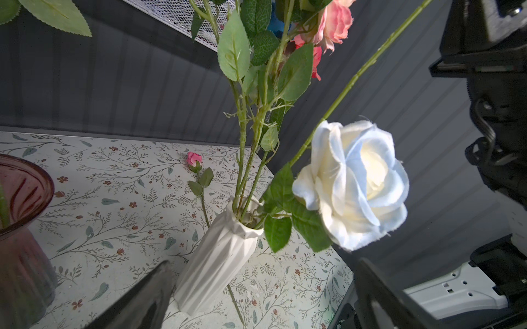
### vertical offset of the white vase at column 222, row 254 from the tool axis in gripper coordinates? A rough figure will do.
The TCP, moving up or down in the gripper's own frame to center on the white vase at column 222, row 254, needs to go 0.14 m down.

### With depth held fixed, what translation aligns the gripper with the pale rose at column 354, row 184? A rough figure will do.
Move 0.05 m right and 0.04 m up to align with the pale rose at column 354, row 184.

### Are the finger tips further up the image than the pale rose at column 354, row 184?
No.

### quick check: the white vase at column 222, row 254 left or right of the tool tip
Left for the white vase at column 222, row 254.

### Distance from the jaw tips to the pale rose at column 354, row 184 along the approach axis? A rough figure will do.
0.02 m from the fingertips.

